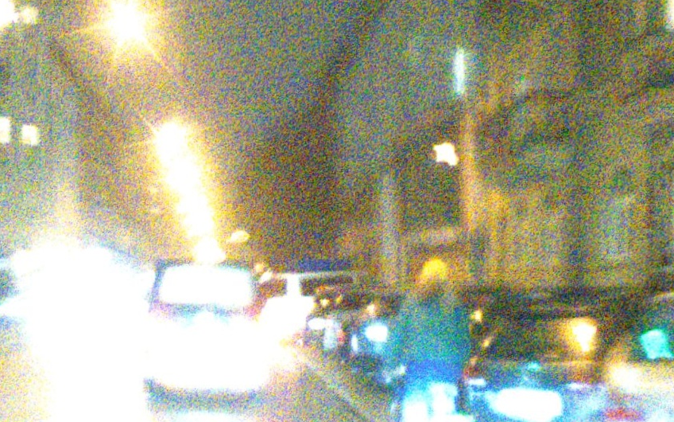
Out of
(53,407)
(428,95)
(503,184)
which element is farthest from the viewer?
(428,95)

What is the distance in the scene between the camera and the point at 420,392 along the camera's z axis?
888 centimetres

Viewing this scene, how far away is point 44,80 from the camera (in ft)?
251

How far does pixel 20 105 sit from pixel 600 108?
51.6 meters

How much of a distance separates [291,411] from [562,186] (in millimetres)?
16981

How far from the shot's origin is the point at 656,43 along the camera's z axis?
23.7m

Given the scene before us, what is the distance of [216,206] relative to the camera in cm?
6212

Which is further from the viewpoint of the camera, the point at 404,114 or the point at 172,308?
the point at 404,114

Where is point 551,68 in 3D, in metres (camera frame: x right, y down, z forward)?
(5.38, -3.40, 33.20)

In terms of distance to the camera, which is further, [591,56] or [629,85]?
[591,56]

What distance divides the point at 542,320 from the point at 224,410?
780 cm

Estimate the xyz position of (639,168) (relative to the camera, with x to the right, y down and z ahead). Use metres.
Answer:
(6.25, -0.82, 27.39)

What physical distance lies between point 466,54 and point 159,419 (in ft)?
112

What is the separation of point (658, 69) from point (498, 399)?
1480 centimetres

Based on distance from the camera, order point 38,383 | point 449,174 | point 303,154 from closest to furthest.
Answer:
point 38,383 → point 449,174 → point 303,154

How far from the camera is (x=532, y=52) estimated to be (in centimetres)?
3538

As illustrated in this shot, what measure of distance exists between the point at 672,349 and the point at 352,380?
41.5ft

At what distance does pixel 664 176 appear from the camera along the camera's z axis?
1025 inches

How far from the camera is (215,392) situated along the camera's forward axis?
16874 millimetres

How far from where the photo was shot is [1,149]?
7500 centimetres

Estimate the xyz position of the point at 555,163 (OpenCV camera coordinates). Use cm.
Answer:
(514, -105, 3089)

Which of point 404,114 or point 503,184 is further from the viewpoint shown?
point 404,114

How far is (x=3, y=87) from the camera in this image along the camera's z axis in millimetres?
75373
